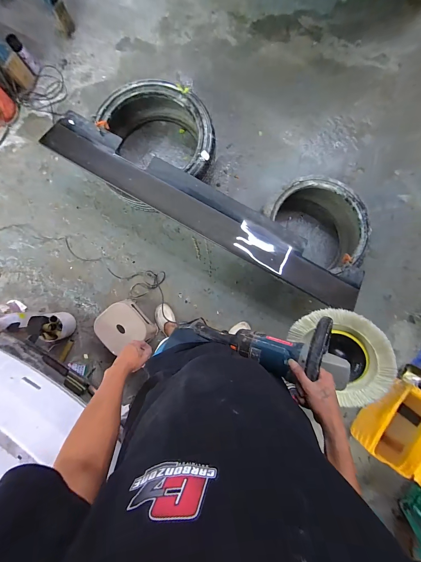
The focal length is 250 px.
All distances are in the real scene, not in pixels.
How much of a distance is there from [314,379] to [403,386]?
1.047m

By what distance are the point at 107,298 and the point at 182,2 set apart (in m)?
2.075

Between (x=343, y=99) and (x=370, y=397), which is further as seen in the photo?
(x=343, y=99)

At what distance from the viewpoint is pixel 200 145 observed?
4.422 feet

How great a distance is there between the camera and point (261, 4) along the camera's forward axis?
1.692 m

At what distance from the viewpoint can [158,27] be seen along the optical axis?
67.86 inches

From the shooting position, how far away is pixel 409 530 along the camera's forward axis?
48.93 inches

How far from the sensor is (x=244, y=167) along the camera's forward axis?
1618 mm

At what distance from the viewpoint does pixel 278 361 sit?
1.967 feet

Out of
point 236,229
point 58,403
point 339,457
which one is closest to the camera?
point 339,457

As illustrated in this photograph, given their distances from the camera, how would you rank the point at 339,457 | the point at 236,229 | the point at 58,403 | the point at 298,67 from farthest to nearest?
the point at 298,67 > the point at 236,229 > the point at 58,403 > the point at 339,457

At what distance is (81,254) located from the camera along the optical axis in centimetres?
153.2

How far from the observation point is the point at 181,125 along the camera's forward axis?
1.617 meters

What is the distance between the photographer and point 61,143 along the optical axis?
1.322 meters

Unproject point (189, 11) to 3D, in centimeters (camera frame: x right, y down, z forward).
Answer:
(-14.4, -185.0, 171.9)

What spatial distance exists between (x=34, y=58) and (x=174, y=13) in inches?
38.25

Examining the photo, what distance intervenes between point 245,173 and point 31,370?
1.567 m

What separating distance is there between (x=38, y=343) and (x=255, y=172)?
63.97 inches

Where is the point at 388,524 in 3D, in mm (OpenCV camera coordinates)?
(934, 1279, 1314)

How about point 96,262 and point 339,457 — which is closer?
point 339,457

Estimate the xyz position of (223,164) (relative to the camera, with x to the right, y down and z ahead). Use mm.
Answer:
(82, -750, 1610)

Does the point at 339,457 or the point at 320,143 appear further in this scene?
the point at 320,143

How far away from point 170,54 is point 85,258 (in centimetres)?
149.2
